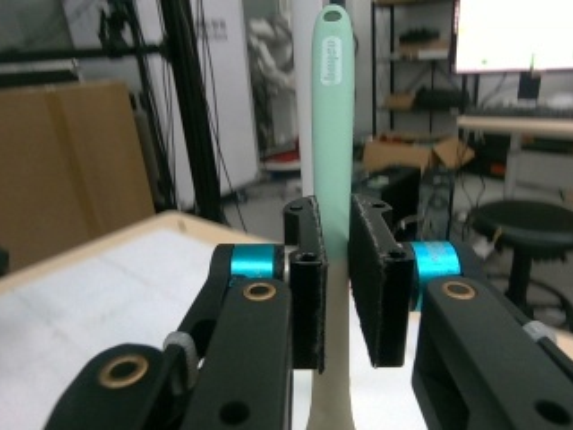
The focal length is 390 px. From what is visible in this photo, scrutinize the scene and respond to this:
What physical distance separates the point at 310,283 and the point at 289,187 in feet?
9.545

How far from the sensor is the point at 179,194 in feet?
7.431

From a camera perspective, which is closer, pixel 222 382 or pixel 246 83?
pixel 222 382

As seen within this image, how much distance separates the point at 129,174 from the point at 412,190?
4.725 ft

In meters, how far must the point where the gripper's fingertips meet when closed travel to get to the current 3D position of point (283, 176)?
3.074

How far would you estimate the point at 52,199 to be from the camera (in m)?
1.775

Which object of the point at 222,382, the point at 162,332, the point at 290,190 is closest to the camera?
the point at 222,382

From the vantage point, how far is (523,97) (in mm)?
1548

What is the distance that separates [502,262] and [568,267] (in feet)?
0.954

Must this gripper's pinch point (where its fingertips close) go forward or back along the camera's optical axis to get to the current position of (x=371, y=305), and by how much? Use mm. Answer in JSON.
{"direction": "back", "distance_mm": 31}

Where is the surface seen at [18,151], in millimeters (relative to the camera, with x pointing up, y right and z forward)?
(269, -1131, 1652)

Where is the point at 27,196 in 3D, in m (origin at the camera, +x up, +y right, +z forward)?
(0.082, -1.123, 1.698)

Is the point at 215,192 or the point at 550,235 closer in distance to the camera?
the point at 550,235

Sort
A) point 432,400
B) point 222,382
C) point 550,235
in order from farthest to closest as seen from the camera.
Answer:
1. point 550,235
2. point 432,400
3. point 222,382

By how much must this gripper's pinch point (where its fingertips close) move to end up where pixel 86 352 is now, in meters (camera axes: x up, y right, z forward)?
(-0.150, -0.238, 0.332)

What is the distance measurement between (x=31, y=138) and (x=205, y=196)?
821mm

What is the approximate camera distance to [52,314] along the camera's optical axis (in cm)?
52.2

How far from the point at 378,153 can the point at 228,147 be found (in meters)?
1.021

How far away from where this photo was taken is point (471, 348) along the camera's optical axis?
0.175 feet

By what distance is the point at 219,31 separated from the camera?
2.267 meters

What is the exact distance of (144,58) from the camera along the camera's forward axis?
1.332 metres

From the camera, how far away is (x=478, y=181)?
8.358 ft

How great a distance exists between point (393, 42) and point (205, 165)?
2.076 m

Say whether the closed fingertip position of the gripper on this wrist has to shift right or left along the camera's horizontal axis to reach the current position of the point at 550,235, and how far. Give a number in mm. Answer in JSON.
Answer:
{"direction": "right", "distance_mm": 696}

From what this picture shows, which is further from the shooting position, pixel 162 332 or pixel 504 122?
pixel 504 122

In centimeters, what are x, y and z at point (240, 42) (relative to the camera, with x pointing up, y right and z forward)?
(106.8, -28.1, 240.1)

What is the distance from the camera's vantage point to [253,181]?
278.6cm
